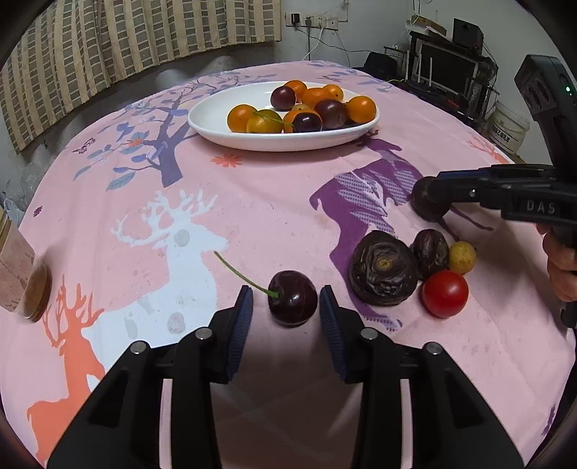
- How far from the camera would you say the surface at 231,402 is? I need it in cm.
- The depth is 8.9 centimeters.
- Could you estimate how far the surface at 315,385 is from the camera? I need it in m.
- Close to 0.095 meters.
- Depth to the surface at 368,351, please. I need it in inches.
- Its depth is about 2.7 inches.
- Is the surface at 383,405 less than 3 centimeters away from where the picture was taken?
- No
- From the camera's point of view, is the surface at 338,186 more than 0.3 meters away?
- No
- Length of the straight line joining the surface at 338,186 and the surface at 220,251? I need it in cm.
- About 11.3 centimeters.
